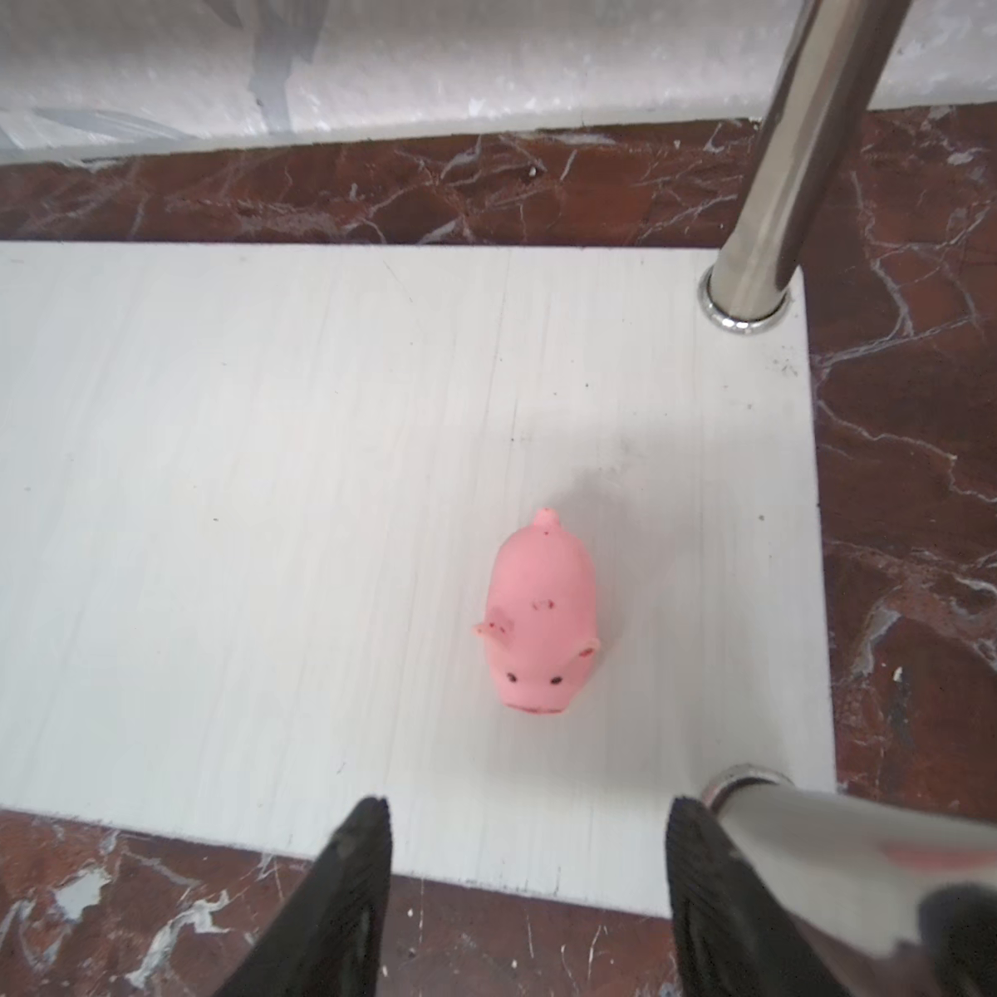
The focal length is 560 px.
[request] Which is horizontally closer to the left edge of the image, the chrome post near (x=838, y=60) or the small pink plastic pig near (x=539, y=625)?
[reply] The small pink plastic pig
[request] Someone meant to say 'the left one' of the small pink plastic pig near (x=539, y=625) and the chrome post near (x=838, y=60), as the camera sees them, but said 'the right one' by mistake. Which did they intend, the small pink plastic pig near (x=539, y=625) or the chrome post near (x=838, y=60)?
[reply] The small pink plastic pig
